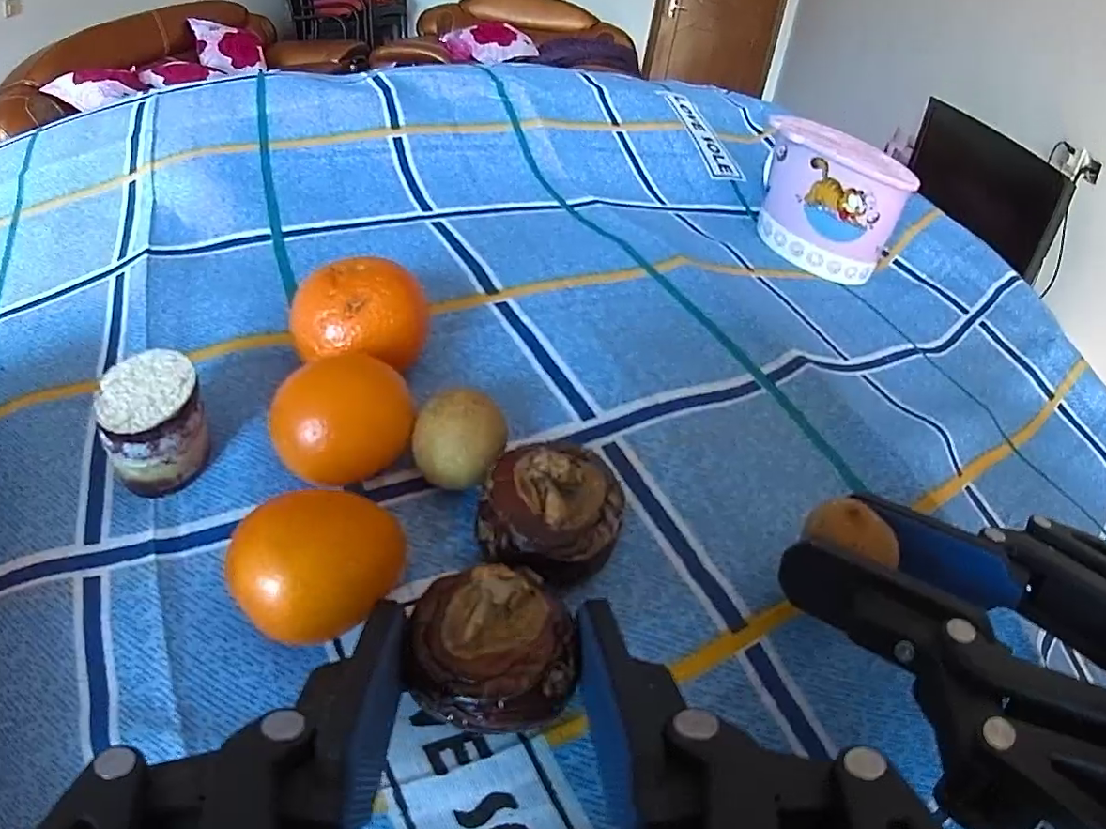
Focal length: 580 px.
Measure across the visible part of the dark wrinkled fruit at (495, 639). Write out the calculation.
Real span ≈ 3.4 cm
Edge pixels: (479, 731), (509, 568)
Span in pixels = √((509 − 479)² + (731 − 568)²) = 166 px
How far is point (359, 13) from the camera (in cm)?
264.9
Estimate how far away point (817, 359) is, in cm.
21.9
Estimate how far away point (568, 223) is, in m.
0.28
